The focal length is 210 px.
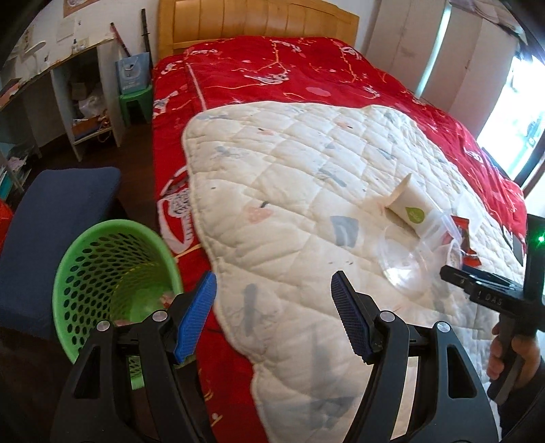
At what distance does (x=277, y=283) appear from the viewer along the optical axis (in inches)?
7.30

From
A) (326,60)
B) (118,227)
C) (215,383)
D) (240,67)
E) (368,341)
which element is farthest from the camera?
(326,60)

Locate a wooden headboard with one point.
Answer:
(255, 25)

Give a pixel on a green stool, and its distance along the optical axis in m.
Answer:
(138,96), 1.047 m

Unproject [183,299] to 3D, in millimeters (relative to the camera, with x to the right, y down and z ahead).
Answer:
(-41, 36, 85)

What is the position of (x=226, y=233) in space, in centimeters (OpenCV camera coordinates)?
(-5.2, 1.4, 22.1)

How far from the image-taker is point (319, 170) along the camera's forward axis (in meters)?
0.294

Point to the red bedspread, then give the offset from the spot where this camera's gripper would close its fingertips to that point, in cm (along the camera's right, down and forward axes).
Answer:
(272, 71), offset (-0.7, -66.5, 59.6)

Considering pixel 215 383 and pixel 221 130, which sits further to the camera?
pixel 221 130

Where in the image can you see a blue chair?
(58, 202)

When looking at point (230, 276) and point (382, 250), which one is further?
point (382, 250)

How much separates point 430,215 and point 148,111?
5.535 feet

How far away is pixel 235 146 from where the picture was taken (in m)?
0.312

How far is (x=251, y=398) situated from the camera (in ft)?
0.520

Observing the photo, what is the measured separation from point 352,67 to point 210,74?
112.5 cm

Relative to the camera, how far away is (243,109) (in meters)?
0.396

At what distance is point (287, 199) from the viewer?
24.2 cm

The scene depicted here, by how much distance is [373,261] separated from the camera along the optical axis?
21.4 cm

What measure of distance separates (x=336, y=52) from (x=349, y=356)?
1.766 metres

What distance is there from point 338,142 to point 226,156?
0.720ft

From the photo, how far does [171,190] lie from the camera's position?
348 mm

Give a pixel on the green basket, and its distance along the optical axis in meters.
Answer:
(111, 272), 0.337 meters
